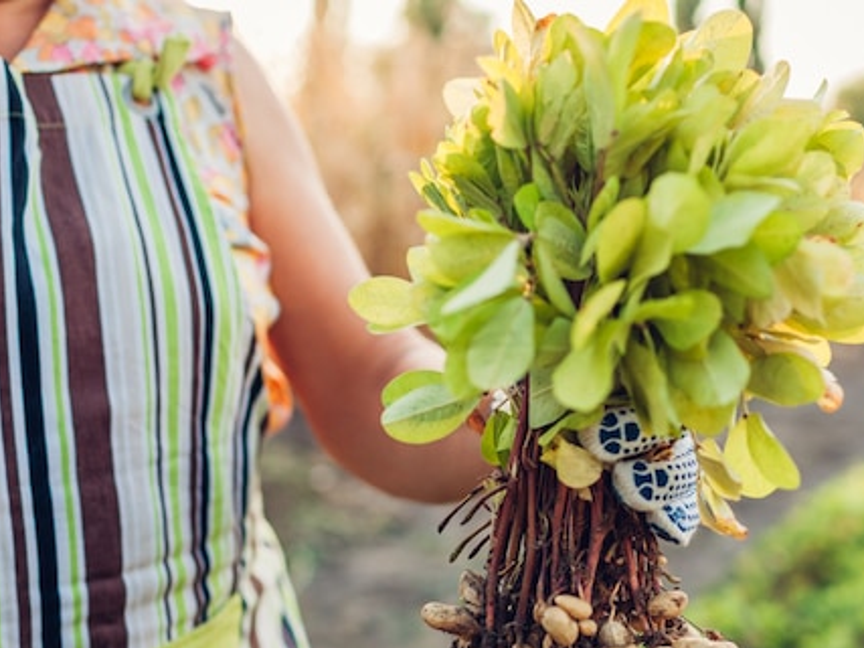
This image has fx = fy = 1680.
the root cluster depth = 37.4 in
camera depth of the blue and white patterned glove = 38.7 in
